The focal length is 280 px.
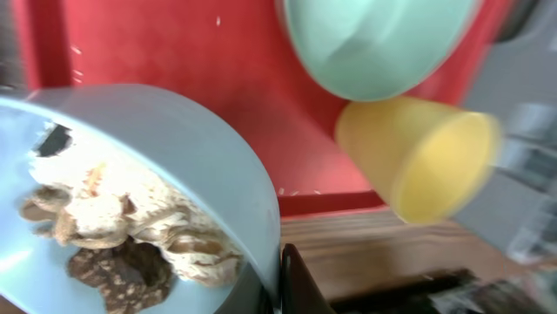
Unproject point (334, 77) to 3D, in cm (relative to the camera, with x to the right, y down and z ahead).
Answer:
(3.5, -5.0, 17.6)

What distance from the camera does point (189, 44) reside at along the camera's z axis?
0.161m

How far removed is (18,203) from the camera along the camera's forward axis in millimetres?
105

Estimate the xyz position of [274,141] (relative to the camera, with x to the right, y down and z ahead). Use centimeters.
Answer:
(-0.3, -1.2, 21.2)

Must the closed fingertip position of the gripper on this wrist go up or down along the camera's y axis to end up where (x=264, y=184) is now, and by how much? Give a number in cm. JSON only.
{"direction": "up", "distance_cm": 2.4}

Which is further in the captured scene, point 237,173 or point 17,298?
point 17,298

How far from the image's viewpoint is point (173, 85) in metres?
0.169

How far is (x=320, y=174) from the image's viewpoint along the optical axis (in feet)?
0.802

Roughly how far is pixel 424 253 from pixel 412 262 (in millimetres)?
20

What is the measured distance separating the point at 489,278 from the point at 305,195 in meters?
0.518

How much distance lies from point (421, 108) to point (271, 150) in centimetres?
10.5

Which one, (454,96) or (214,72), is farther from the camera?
(454,96)

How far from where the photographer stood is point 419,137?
148 mm

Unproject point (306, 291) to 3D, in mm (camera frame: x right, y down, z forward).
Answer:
(6, 29, 62)

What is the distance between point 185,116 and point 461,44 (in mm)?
241

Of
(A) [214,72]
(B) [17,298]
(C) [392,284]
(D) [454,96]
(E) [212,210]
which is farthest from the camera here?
(C) [392,284]

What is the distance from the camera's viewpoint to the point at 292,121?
0.210 meters

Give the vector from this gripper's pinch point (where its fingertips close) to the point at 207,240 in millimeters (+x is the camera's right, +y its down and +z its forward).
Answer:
(-29, 0, 22)

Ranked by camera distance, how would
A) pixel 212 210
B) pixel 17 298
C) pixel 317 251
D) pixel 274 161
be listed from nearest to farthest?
1. pixel 212 210
2. pixel 17 298
3. pixel 274 161
4. pixel 317 251

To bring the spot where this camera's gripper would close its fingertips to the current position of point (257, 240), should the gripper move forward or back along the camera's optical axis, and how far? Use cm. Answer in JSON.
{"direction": "back", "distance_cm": 2.0}

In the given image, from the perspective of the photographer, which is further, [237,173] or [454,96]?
[454,96]

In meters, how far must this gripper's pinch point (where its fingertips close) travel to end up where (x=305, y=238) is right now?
0.198

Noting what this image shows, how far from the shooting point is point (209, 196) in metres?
0.068

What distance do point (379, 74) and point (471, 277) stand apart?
1.627ft

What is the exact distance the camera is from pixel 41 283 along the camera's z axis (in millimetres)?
110

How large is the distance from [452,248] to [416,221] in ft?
1.031

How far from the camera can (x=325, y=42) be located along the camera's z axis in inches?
7.32
